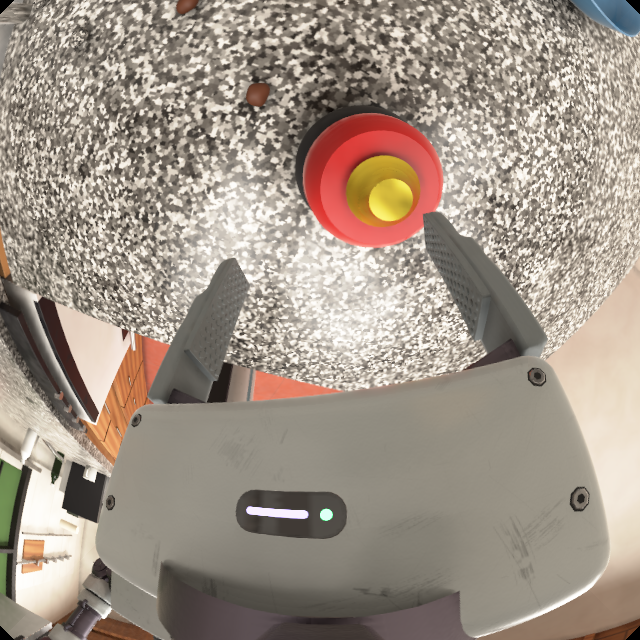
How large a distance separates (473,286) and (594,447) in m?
2.31

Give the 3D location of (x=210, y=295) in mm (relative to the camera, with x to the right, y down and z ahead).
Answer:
(-52, -12, 120)

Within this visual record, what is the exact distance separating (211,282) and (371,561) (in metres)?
0.13

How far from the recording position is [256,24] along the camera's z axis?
9.7cm

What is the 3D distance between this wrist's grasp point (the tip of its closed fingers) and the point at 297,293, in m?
0.13

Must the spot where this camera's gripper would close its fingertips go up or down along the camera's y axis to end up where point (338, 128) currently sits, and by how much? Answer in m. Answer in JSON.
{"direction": "up", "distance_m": 0.067}

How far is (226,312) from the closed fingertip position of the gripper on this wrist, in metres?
0.06

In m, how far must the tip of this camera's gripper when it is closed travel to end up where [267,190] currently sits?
0.10

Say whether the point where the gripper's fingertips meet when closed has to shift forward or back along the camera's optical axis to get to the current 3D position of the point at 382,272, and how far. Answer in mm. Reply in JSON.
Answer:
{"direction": "forward", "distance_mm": 112}

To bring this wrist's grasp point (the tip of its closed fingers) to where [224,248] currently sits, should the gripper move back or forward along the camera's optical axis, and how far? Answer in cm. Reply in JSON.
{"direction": "forward", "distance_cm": 8.4}

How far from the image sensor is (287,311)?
28.2 centimetres

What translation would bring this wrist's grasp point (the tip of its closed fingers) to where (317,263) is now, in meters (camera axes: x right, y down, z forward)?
(-0.007, -0.014, 0.102)

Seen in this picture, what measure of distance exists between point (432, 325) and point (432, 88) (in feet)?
0.84

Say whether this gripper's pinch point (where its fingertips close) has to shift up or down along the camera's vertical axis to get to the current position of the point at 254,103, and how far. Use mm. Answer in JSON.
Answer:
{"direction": "up", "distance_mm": 110}

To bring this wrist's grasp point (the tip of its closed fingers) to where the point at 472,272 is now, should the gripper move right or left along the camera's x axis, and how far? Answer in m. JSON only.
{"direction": "right", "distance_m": 0.048}

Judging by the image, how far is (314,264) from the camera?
0.24 metres

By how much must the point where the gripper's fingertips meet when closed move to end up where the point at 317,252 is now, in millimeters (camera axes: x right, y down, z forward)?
(-7, -23, 94)

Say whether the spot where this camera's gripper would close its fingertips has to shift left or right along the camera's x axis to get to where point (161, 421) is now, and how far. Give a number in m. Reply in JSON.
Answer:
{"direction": "left", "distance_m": 0.044}

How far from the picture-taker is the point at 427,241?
0.13m

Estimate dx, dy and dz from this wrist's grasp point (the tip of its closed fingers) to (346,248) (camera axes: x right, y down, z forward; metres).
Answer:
(0.019, -0.026, 0.092)
